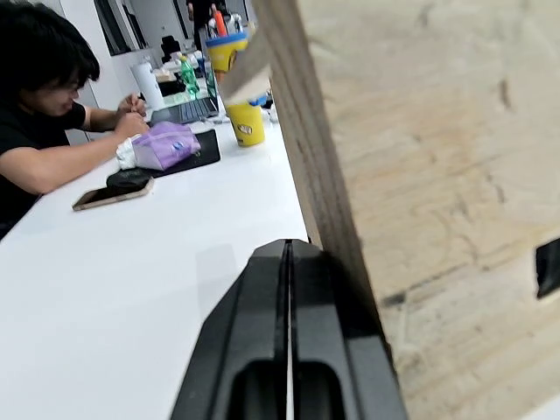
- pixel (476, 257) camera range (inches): 2.6
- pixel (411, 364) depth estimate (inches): 2.7
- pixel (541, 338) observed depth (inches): 3.4
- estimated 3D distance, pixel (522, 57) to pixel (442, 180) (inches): 1.3
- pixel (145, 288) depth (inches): 11.9
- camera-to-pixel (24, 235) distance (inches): 17.8
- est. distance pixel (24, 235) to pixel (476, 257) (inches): 24.8
